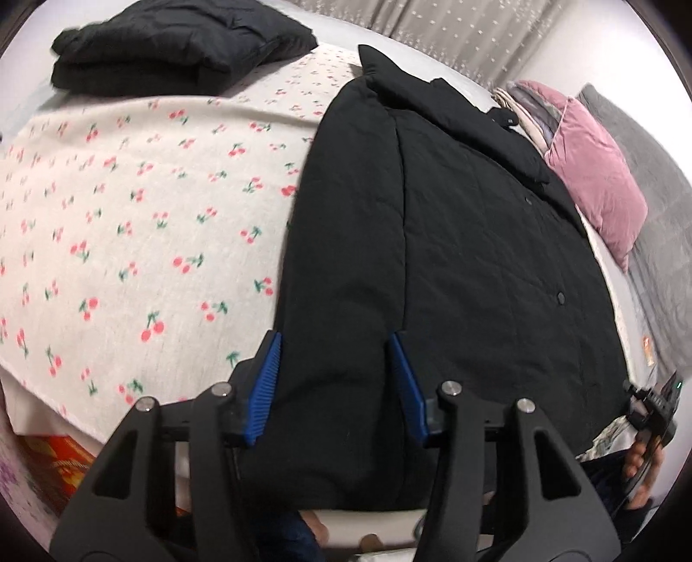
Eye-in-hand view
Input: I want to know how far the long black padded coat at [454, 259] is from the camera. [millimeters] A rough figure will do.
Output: 176 mm
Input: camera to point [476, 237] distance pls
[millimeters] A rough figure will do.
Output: 198 mm
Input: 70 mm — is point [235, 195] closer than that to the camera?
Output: No
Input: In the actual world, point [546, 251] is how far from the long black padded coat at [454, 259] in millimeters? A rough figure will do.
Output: 180 mm
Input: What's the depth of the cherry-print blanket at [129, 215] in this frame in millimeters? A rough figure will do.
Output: 125 mm
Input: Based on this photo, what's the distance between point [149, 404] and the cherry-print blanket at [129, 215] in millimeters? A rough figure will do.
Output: 120 mm
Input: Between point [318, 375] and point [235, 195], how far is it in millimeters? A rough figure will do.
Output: 121 mm
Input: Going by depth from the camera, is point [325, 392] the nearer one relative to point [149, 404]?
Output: No
